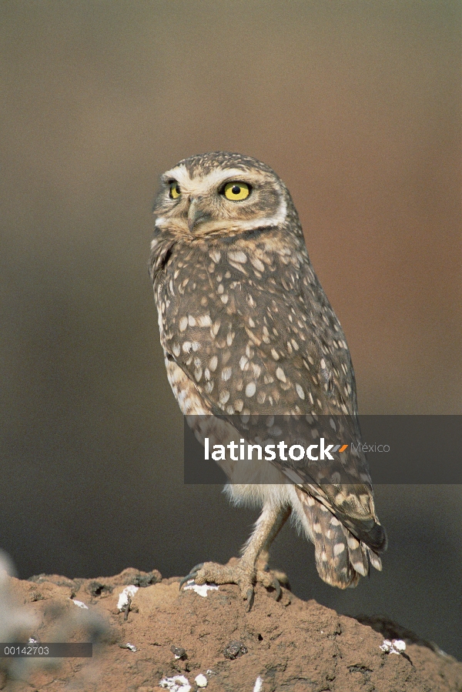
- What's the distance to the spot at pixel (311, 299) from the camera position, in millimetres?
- In camera coordinates, the spot at pixel (311, 299) has a depth of 500 millimetres.
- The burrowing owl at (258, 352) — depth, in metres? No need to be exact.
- The range from the camera to the burrowing owl at (258, 352) is 0.47 metres.
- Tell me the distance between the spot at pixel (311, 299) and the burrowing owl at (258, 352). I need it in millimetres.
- A string stretched from the spot at pixel (311, 299) to the burrowing owl at (258, 352) would measure 48 millimetres.
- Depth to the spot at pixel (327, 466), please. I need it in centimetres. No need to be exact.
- The spot at pixel (327, 466) sits 45 centimetres from the camera.
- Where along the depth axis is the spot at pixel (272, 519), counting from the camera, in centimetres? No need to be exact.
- The spot at pixel (272, 519) sits 49 centimetres from the camera.
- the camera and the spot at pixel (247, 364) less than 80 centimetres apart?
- Yes.
